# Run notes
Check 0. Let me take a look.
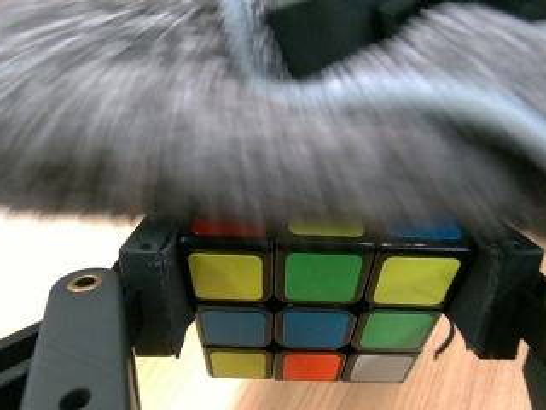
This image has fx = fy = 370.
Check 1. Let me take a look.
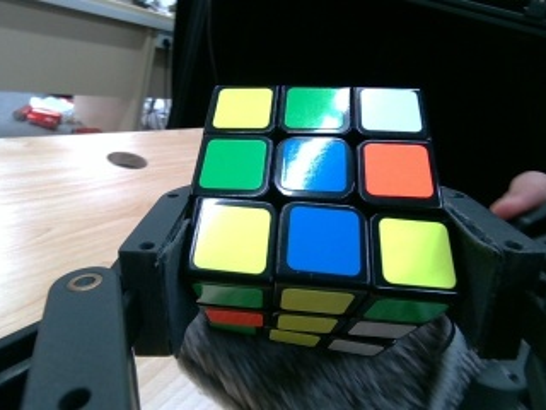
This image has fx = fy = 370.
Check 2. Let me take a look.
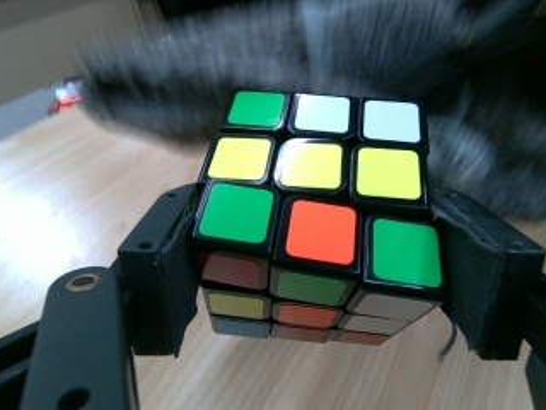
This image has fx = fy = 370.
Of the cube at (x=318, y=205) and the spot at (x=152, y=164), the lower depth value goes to the cube at (x=318, y=205).
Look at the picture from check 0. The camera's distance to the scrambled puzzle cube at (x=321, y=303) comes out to 9 centimeters.
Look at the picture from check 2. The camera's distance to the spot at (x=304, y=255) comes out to 8 centimeters.
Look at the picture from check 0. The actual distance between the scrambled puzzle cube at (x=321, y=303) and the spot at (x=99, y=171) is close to 6 centimeters.
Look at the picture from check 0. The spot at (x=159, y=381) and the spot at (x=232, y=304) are 13 centimeters apart.
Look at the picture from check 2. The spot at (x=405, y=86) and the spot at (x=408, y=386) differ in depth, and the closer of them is the spot at (x=405, y=86).
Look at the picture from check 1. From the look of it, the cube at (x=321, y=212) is 9 centimeters from the camera.
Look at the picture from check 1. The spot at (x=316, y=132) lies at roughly 10 centimeters from the camera.
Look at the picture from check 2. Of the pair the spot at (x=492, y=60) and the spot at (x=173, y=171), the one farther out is the spot at (x=173, y=171).
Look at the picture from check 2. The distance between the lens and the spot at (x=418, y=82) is 13 centimeters.
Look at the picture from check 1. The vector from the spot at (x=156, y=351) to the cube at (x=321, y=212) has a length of 5 centimeters.
